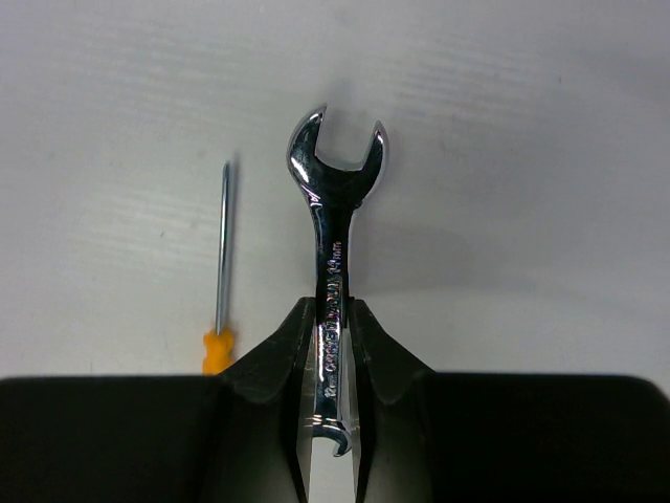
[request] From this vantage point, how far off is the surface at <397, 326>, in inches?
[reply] 6.6in
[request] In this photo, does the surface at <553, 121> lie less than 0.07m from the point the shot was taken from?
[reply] nope
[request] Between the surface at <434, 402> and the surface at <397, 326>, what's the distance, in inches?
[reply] 5.5in
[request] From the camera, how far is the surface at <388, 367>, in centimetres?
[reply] 8.3cm
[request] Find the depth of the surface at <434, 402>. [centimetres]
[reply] 3.2cm
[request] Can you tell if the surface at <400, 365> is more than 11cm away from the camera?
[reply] nope
